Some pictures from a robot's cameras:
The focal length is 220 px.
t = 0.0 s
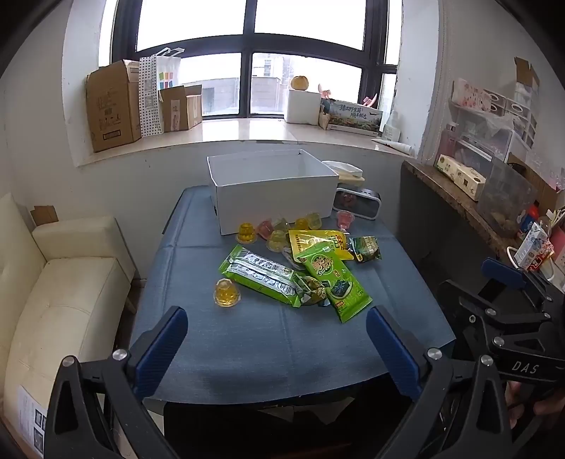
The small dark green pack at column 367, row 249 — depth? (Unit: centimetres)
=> Roughly 43.5 cm.
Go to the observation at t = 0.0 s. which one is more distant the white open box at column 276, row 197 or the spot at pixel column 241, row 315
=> The white open box at column 276, row 197.
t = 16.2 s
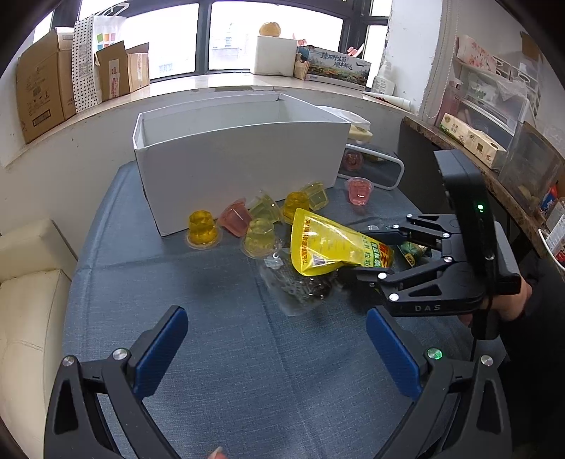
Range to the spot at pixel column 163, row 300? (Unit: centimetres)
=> Roughly 19.4 cm.
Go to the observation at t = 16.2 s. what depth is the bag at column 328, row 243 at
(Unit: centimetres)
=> Roughly 22.2 cm.
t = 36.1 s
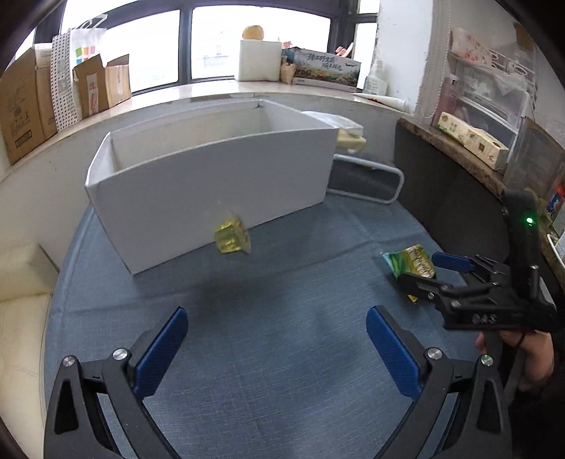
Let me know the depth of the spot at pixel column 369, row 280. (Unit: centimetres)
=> Roughly 22.9 cm.
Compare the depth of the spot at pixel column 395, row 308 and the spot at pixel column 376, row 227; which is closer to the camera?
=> The spot at pixel column 395, row 308.
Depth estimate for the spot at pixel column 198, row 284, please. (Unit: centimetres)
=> Roughly 21.1 cm.
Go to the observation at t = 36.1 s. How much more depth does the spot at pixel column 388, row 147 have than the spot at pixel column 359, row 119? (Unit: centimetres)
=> Roughly 9.6 cm.
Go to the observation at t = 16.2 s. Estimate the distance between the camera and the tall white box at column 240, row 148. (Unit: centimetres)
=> Roughly 22.3 cm.
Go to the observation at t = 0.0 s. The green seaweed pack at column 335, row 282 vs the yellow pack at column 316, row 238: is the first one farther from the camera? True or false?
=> False.
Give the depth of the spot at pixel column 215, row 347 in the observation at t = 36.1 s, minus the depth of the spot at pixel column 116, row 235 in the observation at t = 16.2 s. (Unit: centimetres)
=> -7.3 cm.
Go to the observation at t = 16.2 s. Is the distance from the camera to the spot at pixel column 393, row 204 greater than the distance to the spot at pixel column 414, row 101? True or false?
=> False.
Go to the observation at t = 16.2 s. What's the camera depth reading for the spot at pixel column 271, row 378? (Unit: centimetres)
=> Roughly 16.0 cm.
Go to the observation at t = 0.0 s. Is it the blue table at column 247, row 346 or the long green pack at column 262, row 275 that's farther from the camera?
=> The long green pack.
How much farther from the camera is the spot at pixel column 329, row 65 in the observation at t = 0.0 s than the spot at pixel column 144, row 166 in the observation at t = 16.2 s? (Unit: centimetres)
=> 73.9 cm.
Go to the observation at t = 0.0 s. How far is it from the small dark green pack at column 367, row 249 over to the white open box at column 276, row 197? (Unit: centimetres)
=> Roughly 22.6 cm.
